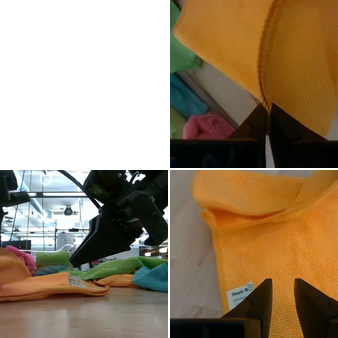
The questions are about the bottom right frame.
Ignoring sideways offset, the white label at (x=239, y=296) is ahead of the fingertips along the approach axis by 0.023 meters.
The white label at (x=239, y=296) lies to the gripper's left.
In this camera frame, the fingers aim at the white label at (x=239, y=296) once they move down.
